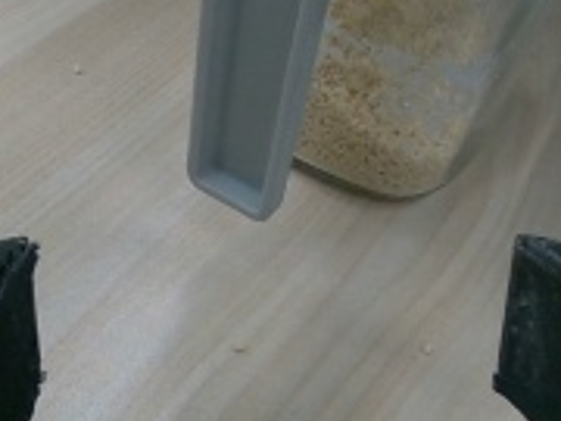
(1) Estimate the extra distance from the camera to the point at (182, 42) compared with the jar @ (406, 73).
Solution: I'd say 6.8 centimetres.
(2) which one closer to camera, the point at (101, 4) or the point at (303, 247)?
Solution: That's the point at (303, 247).
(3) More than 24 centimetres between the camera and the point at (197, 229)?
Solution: No.
